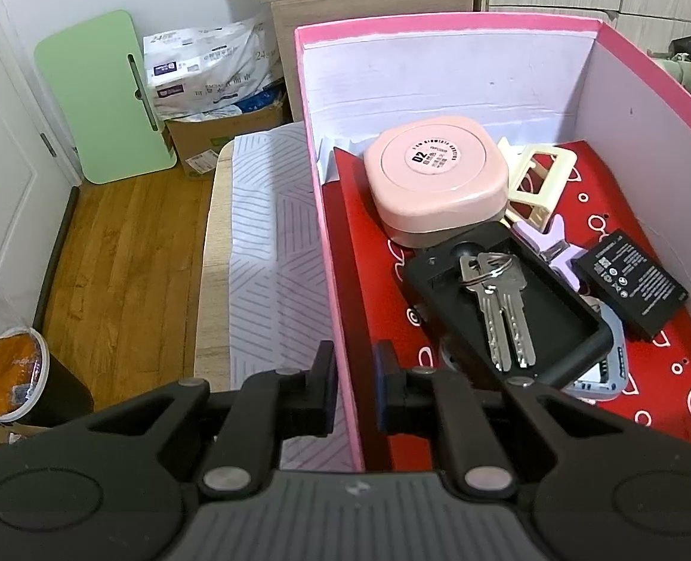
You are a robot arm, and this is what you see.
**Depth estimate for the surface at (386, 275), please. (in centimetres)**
~22.0 cm

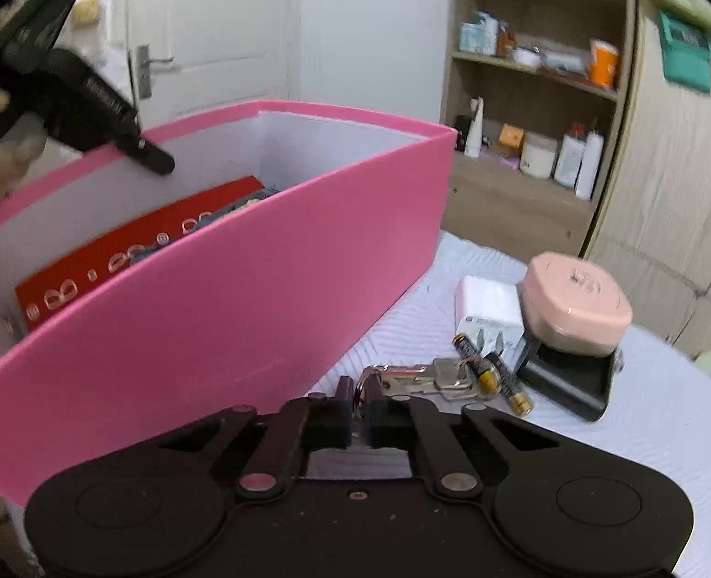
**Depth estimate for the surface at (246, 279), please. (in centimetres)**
~10.2 cm

